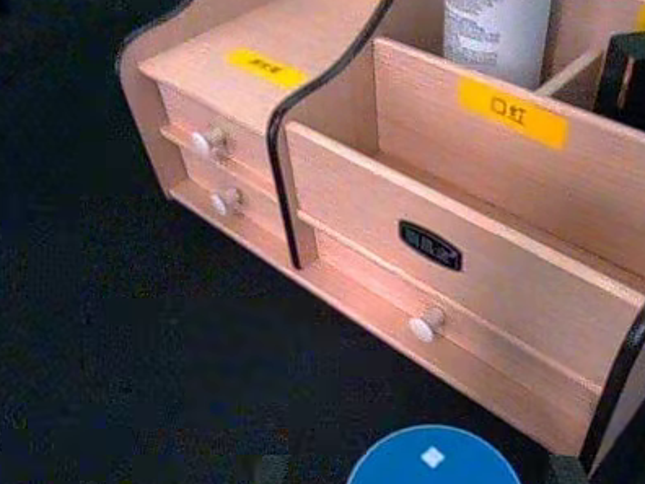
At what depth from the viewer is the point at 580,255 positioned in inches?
10.20

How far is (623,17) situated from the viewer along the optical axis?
0.26 meters

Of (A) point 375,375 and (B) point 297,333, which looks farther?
(B) point 297,333

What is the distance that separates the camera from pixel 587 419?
9.28 inches

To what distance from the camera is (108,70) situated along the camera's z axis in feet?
1.69

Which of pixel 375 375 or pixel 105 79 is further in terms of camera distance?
pixel 105 79

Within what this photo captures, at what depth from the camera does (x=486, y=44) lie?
10.31 inches

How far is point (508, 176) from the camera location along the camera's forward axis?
0.27m

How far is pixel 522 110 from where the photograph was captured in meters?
0.24

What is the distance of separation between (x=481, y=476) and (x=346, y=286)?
5.75 inches

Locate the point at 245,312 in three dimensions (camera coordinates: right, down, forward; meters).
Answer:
(-0.037, 0.035, 0.319)

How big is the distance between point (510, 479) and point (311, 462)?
10.1 centimetres

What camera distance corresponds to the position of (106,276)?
1.141 ft

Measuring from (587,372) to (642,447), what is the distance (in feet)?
0.18

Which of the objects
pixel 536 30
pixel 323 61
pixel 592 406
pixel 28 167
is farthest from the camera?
pixel 28 167

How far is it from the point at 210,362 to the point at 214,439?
0.132 ft

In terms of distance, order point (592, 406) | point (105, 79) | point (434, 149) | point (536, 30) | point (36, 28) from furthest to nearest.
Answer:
point (36, 28)
point (105, 79)
point (434, 149)
point (536, 30)
point (592, 406)

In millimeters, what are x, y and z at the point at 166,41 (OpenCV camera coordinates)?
(-79, -102, 343)

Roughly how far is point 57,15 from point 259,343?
435mm

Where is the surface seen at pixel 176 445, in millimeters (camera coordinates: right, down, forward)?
(-60, 85, 269)

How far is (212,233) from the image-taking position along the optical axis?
36.3 cm

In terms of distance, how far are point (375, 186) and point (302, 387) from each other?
9.7 centimetres

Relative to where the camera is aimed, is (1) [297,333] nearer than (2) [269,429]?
No
